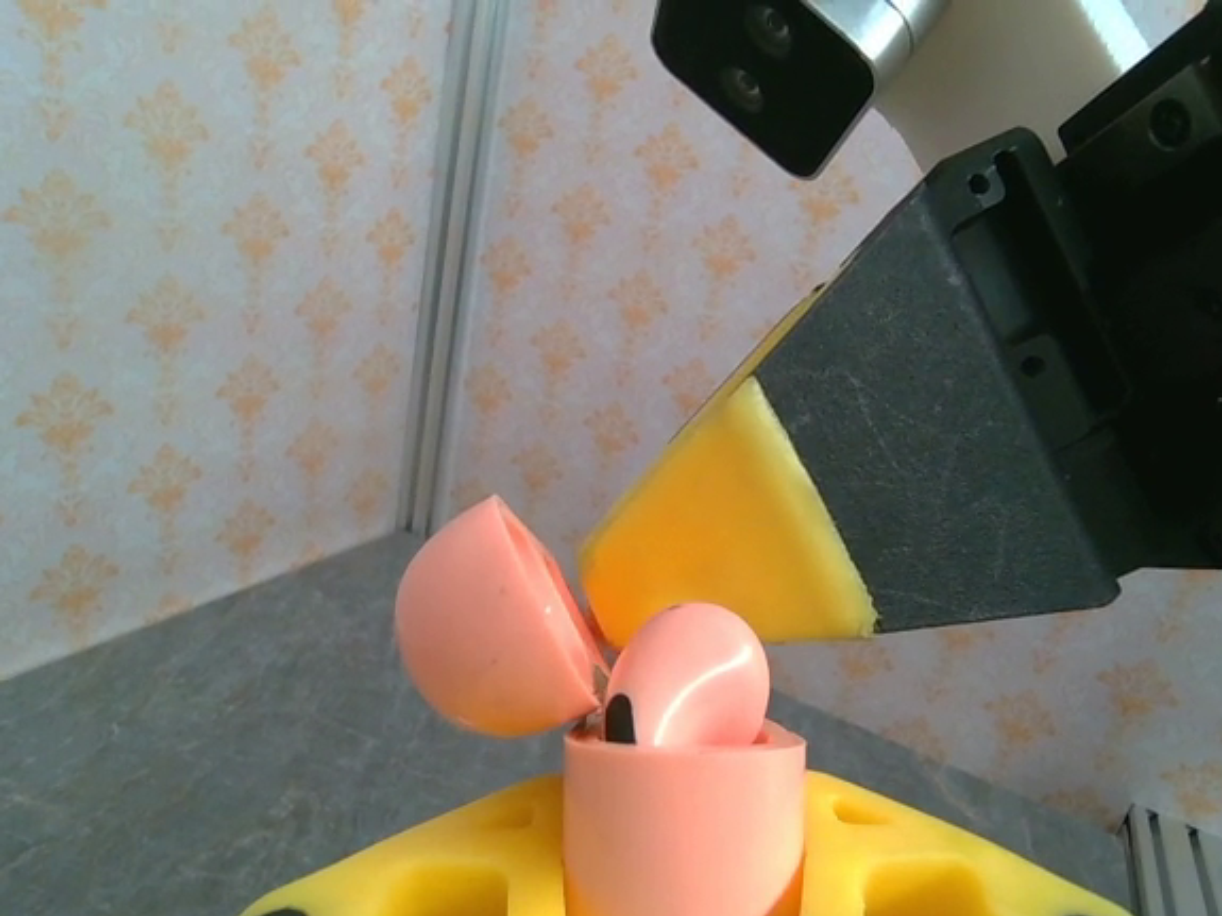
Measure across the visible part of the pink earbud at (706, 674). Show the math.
Physical size ≈ 1.4 cm
Edges: (613, 674), (768, 674)
Size in the image = 768 - 613 = 155 px
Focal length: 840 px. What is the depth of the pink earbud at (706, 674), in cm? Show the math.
Distance from the camera = focal length × physical size / size in the image = 840 × 1.4 / 155 = 7.6 cm
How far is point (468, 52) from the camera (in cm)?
73.1
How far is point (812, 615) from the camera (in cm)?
10.4
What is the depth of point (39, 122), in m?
0.476
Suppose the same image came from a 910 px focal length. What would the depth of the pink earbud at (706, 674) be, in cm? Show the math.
Distance from the camera = focal length × physical size / size in the image = 910 × 1.4 / 155 = 8.2 cm
